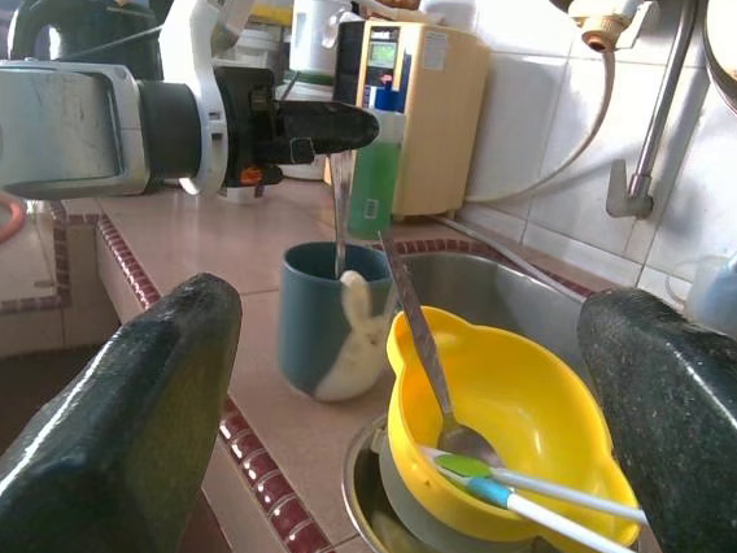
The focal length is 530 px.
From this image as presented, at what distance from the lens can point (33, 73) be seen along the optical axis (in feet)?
0.710

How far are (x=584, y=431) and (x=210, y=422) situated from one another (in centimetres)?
23.6

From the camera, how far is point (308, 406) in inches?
14.19

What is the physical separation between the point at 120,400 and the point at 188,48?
0.785 ft

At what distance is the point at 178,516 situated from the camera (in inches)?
2.79

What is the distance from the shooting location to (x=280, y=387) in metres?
0.377

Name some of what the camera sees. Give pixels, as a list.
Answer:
- thin metal utensil [340,209]

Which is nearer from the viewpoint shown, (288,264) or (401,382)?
(401,382)

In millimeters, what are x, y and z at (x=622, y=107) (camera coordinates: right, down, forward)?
(333, -222, 674)

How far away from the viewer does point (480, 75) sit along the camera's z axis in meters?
0.806

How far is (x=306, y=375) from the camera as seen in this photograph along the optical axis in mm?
360

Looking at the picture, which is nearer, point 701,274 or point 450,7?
point 701,274

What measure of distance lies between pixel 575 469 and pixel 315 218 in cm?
59.6

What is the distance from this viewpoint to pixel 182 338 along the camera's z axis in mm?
74

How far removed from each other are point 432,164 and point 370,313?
1.682ft

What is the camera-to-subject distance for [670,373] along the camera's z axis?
0.231 ft

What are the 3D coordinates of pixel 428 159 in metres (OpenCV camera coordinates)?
(0.092, -0.179, 0.790)

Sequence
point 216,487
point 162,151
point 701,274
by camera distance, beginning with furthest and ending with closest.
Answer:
point 701,274
point 216,487
point 162,151
